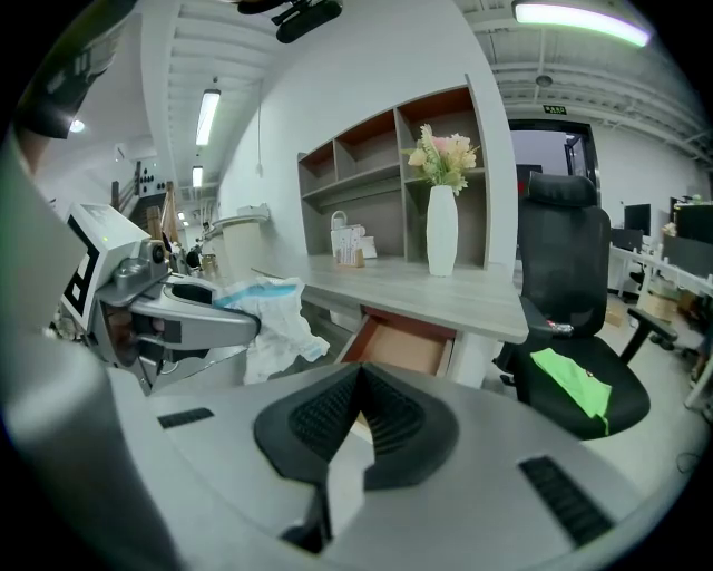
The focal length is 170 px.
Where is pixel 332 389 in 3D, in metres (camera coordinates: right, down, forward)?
(-0.014, 0.052, 0.073)

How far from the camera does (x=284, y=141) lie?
1.03 m

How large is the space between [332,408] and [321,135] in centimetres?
118.6

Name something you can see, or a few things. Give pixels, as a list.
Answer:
- small green ceiling sign [547,109]

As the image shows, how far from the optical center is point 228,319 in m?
0.11

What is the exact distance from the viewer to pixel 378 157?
0.63 metres

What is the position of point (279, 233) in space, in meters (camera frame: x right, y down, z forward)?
(-0.749, -0.446, 1.418)

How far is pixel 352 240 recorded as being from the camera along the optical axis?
1.859 ft

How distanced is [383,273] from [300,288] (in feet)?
1.05

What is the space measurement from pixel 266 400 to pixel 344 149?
0.88m

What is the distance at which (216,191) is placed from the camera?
11.255 feet

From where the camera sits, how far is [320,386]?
0.07m

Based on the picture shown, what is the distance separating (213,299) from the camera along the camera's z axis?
0.423 feet

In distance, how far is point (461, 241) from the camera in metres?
0.53

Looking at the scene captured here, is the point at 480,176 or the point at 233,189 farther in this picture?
the point at 233,189

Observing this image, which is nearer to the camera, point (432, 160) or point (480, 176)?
point (432, 160)

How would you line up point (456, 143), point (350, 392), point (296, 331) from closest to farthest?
1. point (350, 392)
2. point (296, 331)
3. point (456, 143)

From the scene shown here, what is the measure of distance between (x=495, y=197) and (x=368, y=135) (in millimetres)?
564
